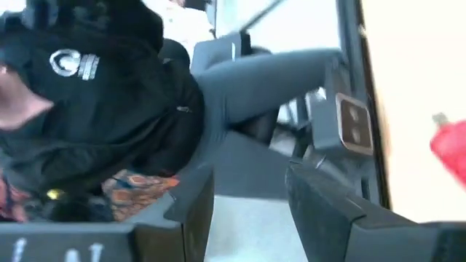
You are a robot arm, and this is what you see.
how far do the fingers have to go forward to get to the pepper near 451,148 ~40 mm.
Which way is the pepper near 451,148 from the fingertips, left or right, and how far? Right by 130 mm.
